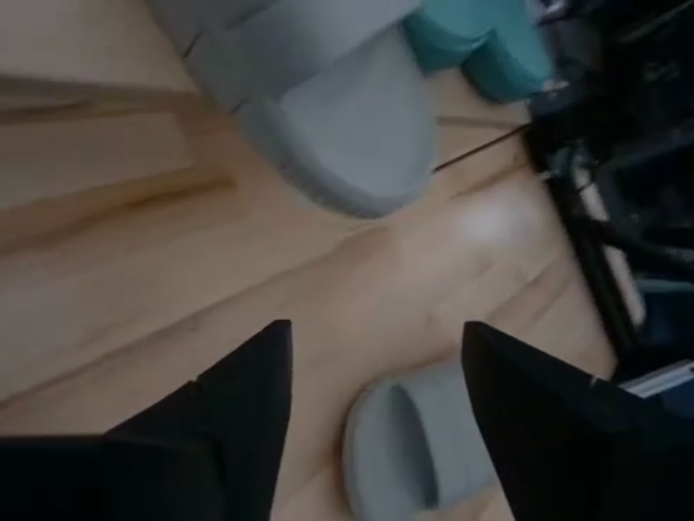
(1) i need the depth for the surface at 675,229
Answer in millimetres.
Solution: 2208 millimetres.
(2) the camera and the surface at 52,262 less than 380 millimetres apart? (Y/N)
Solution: Y
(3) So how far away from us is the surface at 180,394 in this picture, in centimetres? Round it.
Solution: 7 centimetres, roughly.
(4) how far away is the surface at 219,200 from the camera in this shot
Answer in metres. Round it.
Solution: Somewhere near 0.33 metres.
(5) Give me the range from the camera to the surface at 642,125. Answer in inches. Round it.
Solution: The depth is 24 inches.
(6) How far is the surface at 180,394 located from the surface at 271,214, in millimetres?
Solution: Best guess: 297 millimetres.
